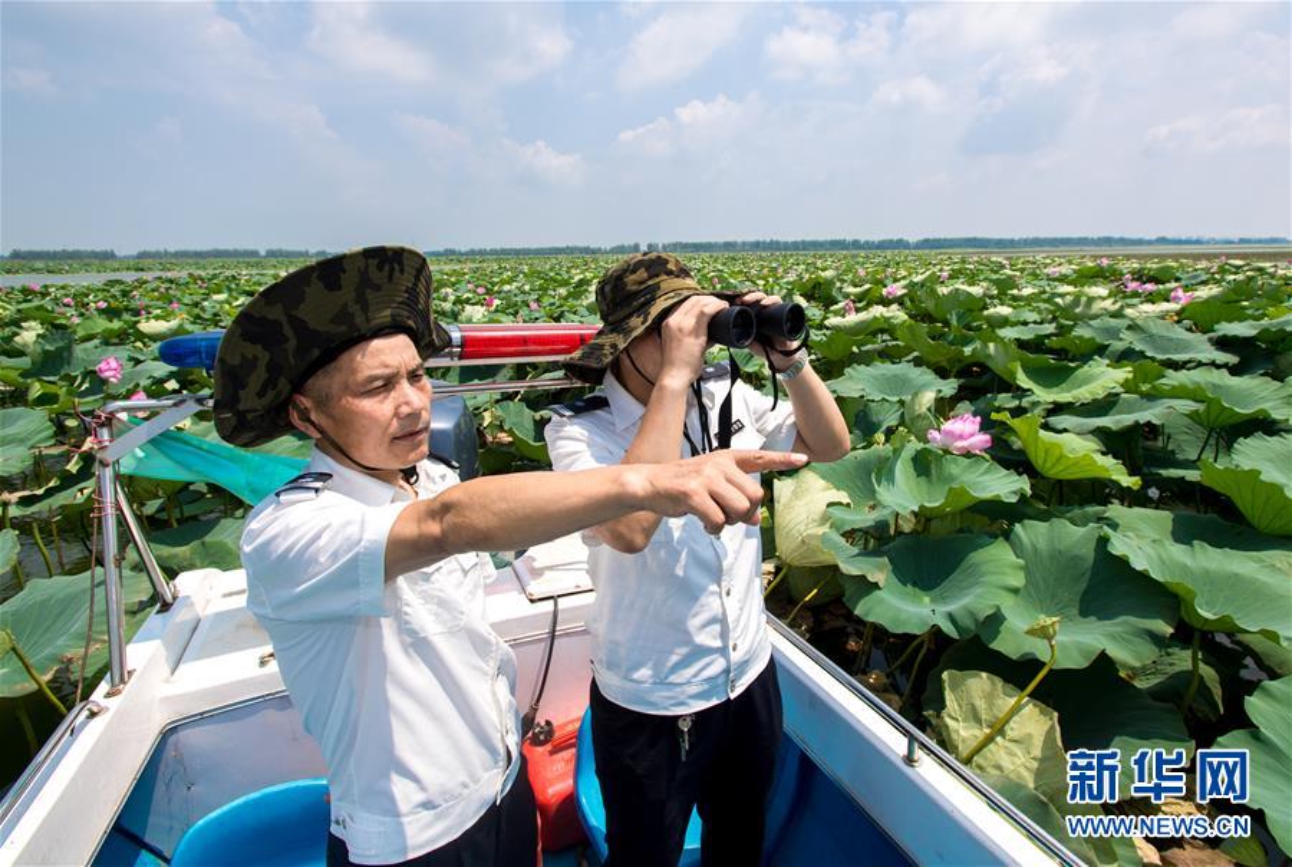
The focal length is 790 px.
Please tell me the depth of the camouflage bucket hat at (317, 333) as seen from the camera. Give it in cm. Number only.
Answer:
101
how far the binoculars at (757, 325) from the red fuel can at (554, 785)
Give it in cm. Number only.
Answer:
117
